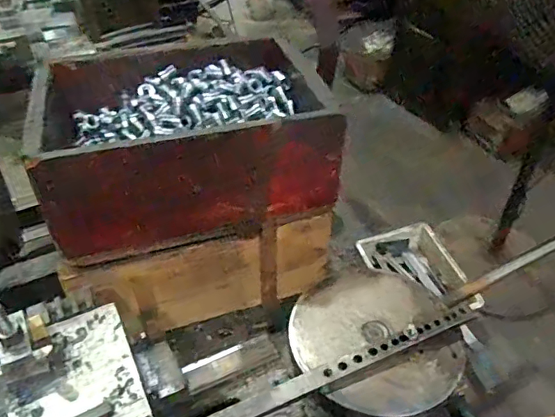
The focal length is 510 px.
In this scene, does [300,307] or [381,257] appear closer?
[300,307]

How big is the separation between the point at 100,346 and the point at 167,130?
0.275m

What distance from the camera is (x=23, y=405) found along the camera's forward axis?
44.8 centimetres

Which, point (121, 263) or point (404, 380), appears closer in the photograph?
point (404, 380)

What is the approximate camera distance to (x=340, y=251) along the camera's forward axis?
2.792ft

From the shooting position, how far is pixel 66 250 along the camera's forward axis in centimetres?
59.0

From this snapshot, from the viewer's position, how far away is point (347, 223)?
896mm

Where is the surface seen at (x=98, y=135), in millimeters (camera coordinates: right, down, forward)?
(-237, -96, 674)

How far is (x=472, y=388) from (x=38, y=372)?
1.672 ft

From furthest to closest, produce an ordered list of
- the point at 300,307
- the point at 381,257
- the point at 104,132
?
the point at 381,257, the point at 104,132, the point at 300,307

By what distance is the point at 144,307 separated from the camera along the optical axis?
2.265ft

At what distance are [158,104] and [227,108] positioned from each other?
0.296ft

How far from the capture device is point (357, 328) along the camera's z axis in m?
0.567

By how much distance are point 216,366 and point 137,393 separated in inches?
4.85

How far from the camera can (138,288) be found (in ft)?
2.139

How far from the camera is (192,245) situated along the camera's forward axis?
656mm

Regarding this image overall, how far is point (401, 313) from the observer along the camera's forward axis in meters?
0.577

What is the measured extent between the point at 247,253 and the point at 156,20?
827mm

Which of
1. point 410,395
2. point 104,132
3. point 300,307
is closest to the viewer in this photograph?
point 410,395

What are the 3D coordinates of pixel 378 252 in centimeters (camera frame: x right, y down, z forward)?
(16.2, 7.0, 81.1)

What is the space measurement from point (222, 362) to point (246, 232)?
0.555 feet

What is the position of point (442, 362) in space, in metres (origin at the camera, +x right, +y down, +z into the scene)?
(0.176, 0.164, 0.542)

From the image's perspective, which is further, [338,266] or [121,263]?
[338,266]
